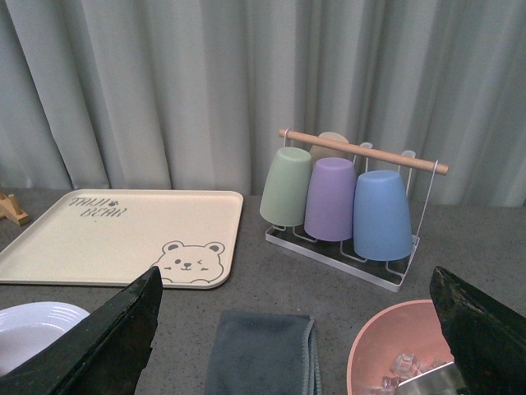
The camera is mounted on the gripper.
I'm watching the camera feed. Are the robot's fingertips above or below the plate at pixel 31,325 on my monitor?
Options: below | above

above

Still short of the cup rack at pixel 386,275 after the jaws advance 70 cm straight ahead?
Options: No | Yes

No

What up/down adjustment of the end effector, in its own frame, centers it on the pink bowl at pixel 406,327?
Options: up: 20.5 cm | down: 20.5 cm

down: 20.5 cm

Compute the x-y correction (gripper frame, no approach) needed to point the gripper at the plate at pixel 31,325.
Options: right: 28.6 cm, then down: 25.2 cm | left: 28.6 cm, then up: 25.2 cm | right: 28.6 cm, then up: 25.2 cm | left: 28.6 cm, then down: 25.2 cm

left: 28.6 cm, then down: 25.2 cm

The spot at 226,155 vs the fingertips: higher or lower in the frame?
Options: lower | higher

higher

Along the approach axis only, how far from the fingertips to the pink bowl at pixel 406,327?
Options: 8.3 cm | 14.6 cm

14.6 cm

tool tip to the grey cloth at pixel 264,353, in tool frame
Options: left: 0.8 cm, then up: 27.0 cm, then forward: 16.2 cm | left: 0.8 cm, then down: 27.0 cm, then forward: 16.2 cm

left: 0.8 cm, then down: 27.0 cm, then forward: 16.2 cm

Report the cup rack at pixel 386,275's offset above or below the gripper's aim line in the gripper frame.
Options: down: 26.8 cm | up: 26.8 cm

down: 26.8 cm

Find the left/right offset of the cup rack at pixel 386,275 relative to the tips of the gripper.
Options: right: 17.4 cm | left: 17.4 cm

right: 17.4 cm

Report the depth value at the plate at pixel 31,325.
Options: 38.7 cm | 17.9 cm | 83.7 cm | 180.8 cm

38.7 cm

